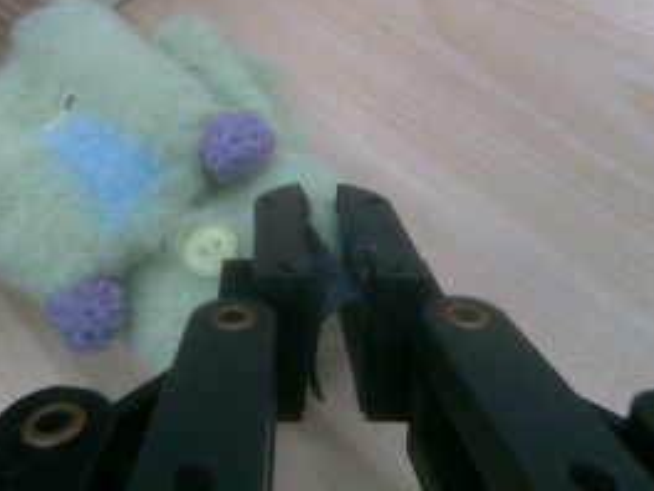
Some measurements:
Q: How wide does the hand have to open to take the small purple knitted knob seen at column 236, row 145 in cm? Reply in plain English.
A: Roughly 1.2 centimeters.
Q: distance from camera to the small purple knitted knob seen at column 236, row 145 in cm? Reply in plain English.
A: It's 9.3 centimeters away.
